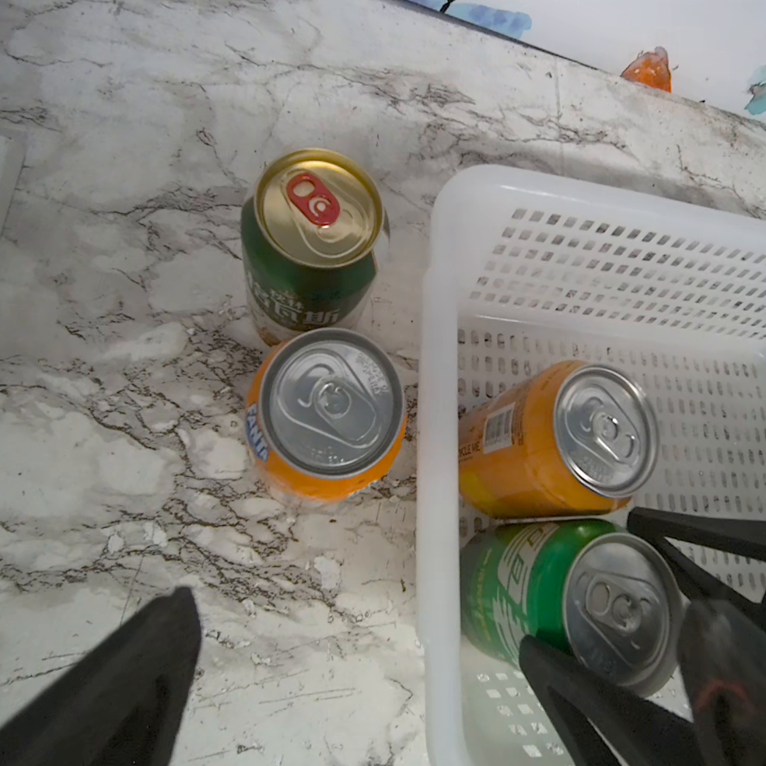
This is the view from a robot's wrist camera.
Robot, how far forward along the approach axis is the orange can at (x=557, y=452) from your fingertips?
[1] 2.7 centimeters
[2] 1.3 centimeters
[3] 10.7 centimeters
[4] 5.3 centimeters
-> [3]
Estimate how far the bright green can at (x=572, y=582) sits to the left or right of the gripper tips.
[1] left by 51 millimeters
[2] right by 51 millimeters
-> [2]
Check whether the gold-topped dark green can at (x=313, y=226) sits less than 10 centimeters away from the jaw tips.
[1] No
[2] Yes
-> [1]
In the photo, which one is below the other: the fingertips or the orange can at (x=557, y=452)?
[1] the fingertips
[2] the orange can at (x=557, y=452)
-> [1]
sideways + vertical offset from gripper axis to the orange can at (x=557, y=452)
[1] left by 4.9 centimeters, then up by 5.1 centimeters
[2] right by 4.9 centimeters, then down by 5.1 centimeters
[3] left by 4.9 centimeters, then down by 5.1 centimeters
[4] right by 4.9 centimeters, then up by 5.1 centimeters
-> [2]
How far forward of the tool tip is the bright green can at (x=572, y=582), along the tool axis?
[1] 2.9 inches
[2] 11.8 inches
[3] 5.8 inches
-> [1]
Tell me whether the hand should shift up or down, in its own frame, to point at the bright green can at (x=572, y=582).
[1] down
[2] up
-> [1]
